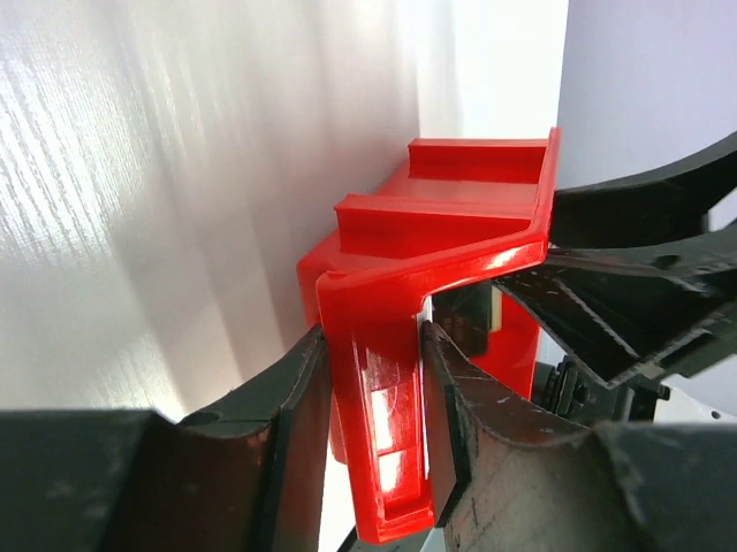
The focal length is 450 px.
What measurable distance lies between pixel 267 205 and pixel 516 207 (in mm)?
95

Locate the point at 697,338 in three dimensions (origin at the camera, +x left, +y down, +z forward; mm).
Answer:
(-131, 25, 181)

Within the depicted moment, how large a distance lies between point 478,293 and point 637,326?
0.071 metres

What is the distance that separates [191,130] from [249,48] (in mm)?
37

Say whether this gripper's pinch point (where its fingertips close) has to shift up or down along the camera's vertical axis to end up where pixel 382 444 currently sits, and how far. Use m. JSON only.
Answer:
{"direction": "down", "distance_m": 0.037}

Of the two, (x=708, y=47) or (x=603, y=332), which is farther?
(x=708, y=47)

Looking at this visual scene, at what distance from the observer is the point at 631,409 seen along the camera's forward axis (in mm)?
385

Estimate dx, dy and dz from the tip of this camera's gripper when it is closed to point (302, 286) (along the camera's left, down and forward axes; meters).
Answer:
(0.028, -0.015, 0.021)

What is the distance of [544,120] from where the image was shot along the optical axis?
0.516 meters

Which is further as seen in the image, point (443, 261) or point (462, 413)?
point (443, 261)

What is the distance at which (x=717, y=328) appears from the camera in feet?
0.534

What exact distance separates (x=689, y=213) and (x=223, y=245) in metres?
0.213

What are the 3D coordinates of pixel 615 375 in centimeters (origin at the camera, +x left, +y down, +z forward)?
(-10.8, 4.4, 20.0)

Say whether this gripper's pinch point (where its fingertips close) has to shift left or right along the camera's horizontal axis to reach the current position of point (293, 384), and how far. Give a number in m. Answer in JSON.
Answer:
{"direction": "left", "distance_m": 0.018}

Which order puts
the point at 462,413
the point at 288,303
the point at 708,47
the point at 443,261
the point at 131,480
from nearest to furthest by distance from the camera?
the point at 131,480, the point at 462,413, the point at 443,261, the point at 288,303, the point at 708,47

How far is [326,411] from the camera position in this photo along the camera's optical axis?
3.06 inches

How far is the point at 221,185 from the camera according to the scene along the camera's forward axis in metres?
0.154

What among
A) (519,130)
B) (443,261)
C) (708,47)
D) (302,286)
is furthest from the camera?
(708,47)

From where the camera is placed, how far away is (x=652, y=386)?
38.2 cm

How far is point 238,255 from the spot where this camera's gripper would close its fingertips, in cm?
6.1

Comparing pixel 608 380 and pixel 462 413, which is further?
pixel 608 380

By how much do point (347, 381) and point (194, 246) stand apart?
0.084 metres

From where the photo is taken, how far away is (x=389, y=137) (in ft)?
0.788

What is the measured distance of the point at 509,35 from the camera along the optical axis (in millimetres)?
364

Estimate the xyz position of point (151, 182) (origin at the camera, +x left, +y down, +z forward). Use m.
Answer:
(0.066, -0.028, 0.132)

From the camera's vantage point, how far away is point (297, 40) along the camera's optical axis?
0.559ft

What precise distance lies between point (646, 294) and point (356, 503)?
14.1 cm
